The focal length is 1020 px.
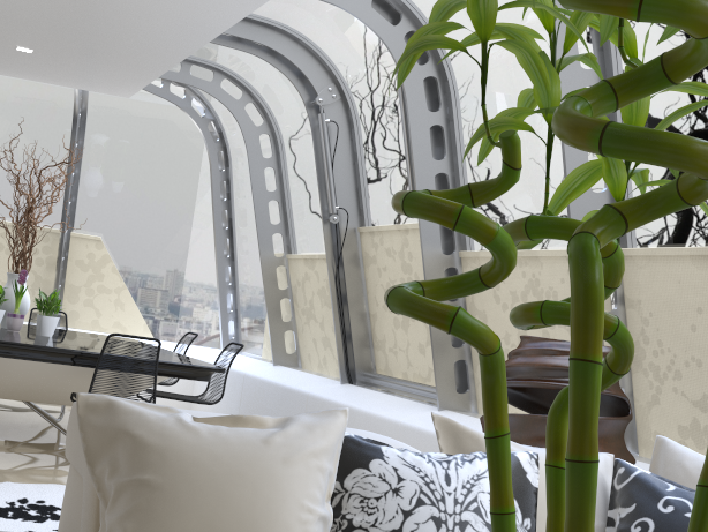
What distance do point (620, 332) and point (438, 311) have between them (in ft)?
0.52

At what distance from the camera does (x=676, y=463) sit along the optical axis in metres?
2.80

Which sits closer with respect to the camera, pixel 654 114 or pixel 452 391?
pixel 654 114

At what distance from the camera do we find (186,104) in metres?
9.96

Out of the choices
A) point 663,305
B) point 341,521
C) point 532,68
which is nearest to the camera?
point 532,68

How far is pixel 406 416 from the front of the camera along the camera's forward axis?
6.43m

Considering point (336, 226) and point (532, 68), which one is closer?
point (532, 68)

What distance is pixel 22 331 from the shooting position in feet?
25.6

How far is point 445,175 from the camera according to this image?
6.54 m

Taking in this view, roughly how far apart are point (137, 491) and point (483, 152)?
131cm

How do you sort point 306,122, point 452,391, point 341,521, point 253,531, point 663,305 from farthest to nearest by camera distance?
point 306,122 > point 452,391 > point 663,305 > point 341,521 > point 253,531

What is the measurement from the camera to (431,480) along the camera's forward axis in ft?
7.41

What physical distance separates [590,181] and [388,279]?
6482mm

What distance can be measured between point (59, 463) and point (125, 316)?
4.36m

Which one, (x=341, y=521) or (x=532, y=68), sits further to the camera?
(x=341, y=521)

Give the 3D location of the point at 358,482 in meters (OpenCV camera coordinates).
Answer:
(0.01, 0.48, 2.25)

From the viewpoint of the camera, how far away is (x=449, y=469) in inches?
90.8

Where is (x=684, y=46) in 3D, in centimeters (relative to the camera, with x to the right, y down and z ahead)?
(21, -14, 68)

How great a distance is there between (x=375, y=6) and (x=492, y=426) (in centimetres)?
581

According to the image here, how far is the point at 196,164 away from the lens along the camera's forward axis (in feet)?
34.9

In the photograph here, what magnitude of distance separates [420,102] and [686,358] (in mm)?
2464

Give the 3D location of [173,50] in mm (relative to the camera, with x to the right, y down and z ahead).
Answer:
(-1267, -1509, 7265)

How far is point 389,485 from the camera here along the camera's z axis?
223 cm
